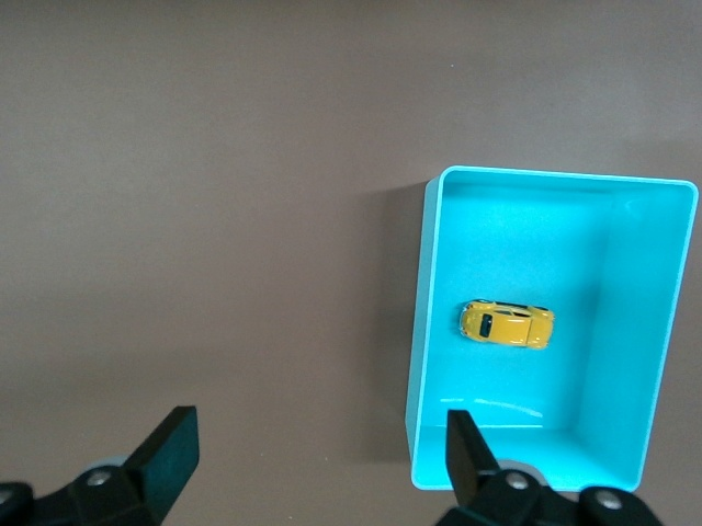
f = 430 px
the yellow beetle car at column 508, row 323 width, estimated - 0.044 m
